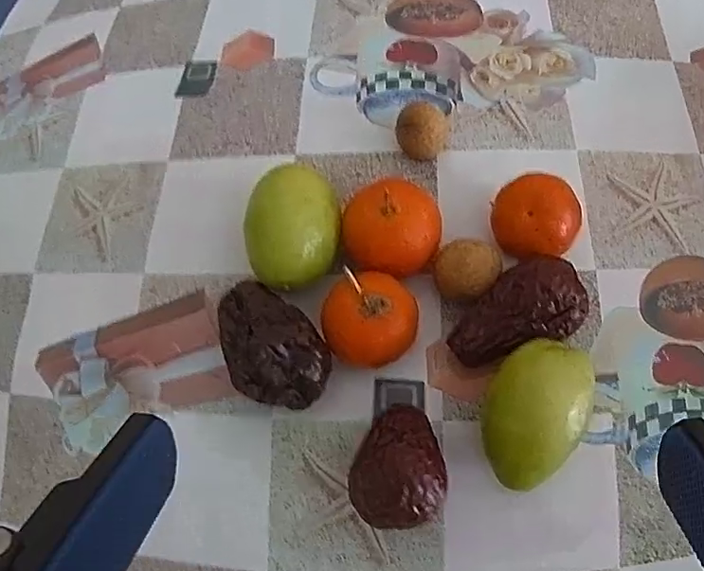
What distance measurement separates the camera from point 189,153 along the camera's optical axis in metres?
0.280

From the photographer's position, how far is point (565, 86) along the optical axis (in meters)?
0.268

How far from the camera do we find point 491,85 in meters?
0.274

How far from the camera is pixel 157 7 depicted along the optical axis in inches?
12.79

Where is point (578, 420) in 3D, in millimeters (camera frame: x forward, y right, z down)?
(180, 74, 46)

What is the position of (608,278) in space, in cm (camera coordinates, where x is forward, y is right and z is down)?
(22.8, 10.8, -0.2)

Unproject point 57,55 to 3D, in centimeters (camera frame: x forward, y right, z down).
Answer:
(32.2, -19.5, -14.4)

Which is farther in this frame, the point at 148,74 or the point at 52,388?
the point at 148,74

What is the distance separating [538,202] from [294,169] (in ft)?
0.319

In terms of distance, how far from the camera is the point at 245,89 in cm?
28.9

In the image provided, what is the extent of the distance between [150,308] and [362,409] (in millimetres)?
105

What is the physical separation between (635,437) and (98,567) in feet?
0.634

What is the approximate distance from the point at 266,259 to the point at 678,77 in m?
0.233

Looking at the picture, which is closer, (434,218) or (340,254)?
(434,218)

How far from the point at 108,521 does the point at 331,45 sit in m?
0.269

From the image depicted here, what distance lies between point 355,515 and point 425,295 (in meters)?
0.092

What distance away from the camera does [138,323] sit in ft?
0.813

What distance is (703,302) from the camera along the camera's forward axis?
8.59 inches

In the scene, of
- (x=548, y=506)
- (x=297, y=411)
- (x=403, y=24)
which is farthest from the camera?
(x=403, y=24)

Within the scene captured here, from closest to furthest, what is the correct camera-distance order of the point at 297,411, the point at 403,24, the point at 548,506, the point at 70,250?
the point at 548,506, the point at 297,411, the point at 70,250, the point at 403,24

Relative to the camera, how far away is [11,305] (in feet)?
0.853

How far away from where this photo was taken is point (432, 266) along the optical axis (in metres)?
0.228
